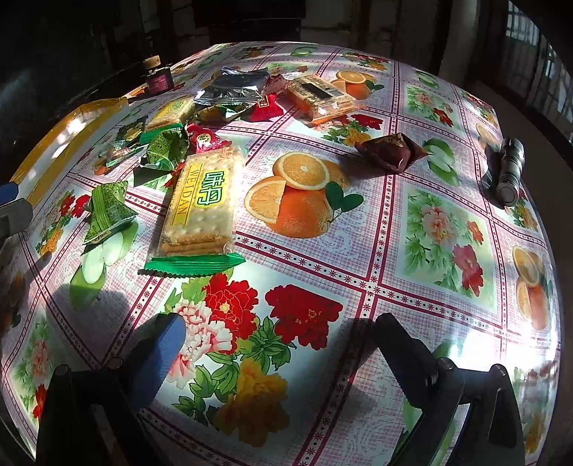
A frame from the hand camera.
Query: Depth check: is point (305, 430) in front of point (215, 290) from the camera's point of view?
Result: Yes
Query: how far is point (232, 122) from point (215, 290) in real life
Answer in millimeters.
Result: Approximately 197 mm
Query: Tell me the distance from the viewpoint to point (428, 260). Answer in millimeters.
Result: Approximately 133 mm
Query: I'd like the distance from the camera to point (120, 291). Answer in millimeters.
Result: Approximately 118 mm
Query: How far from the camera would you say point (232, 122) is (millimeters)?
Result: Approximately 234 mm
Query: Which lies at the greater depth: point (406, 189) or point (197, 378)?
Result: Point (406, 189)
Query: How far does point (305, 430) sit from point (197, 378) (millimeters)?
Result: Approximately 61 mm
